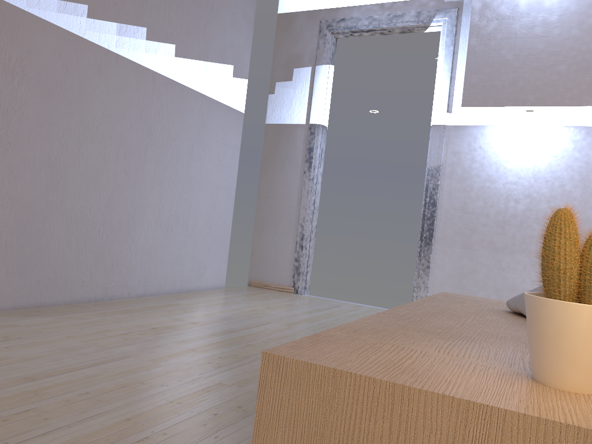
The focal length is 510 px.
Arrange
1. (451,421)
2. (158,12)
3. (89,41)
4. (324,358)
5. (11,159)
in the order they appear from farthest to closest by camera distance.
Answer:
(158,12) → (89,41) → (11,159) → (324,358) → (451,421)

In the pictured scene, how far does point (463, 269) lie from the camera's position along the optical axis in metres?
3.38

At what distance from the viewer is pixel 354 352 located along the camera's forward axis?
85cm

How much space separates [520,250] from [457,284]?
1.47 feet

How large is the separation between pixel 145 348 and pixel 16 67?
1.35m

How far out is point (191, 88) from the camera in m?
3.26

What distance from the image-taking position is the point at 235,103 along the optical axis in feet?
12.2

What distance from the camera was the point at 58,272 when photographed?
8.19 ft

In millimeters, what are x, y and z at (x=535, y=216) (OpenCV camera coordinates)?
(1499, -34, 3215)

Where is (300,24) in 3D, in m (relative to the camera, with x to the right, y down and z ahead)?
(0.03, -1.56, 4.04)

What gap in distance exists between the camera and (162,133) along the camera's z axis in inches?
120

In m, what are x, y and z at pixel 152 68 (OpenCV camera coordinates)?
(-0.82, -0.88, 2.93)

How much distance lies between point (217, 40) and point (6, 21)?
4.97ft

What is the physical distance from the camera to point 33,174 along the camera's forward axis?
2.33 meters

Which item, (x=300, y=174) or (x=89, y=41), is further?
(x=300, y=174)

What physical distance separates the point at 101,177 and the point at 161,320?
0.84 meters

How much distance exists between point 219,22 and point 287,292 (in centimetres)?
199

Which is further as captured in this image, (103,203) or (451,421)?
(103,203)

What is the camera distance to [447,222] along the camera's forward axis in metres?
3.45

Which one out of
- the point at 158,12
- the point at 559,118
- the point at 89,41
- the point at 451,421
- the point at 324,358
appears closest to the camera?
the point at 451,421

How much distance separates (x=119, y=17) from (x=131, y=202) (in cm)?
98

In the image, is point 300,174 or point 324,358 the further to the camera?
point 300,174

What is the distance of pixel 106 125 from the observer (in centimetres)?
268
